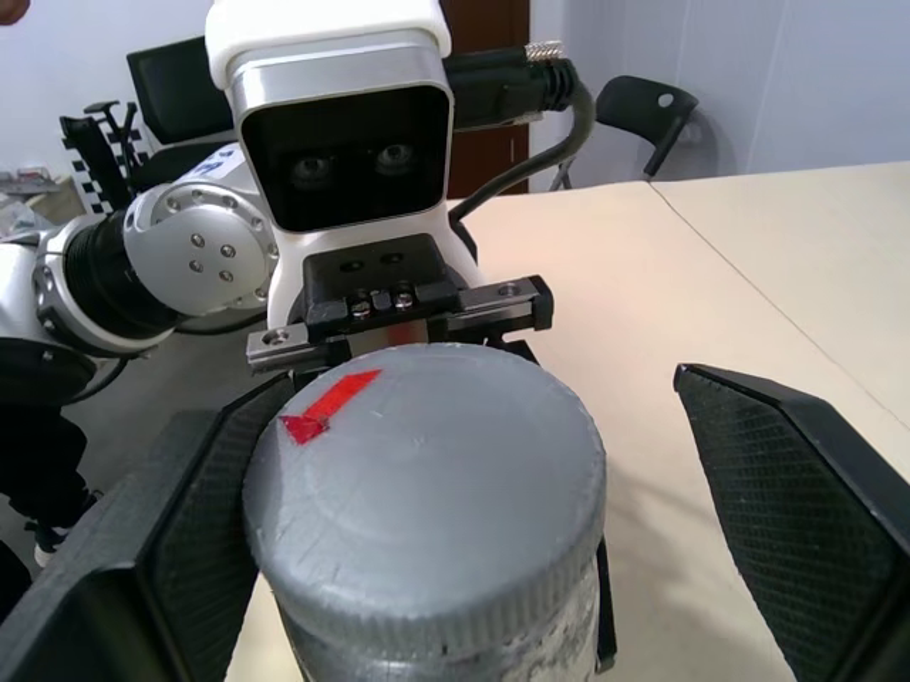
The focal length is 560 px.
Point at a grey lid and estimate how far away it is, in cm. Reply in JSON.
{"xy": [431, 526], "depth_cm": 6.5}
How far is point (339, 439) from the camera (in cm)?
7.4
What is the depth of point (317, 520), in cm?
6.5
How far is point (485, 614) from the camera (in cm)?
6.2
